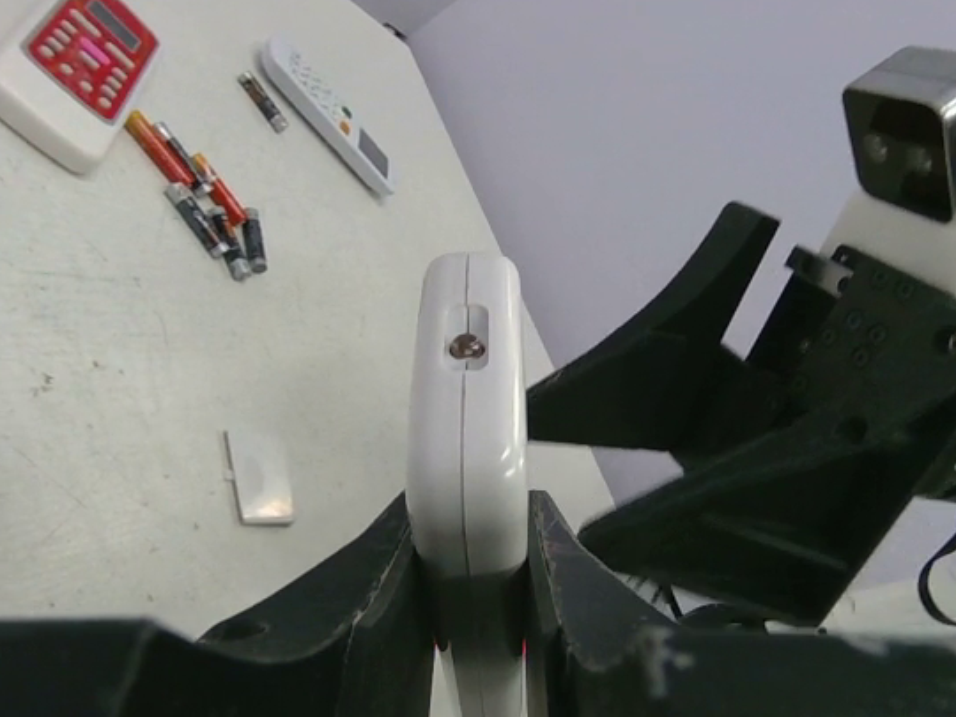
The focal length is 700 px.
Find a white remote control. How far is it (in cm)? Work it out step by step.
Position in the image: (328, 115)
Edge pixels: (265, 45), (394, 187)
Span in pixels = √((394 - 265)² + (187 - 45)²) = 192 px
Actual span ≈ 14.1 cm
Depth = focal length × actual span / span in pixels = 700 × 14.1 / 192 = 51.4 cm
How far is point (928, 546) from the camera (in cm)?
72.9
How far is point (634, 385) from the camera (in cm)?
26.1
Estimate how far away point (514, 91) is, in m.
0.853
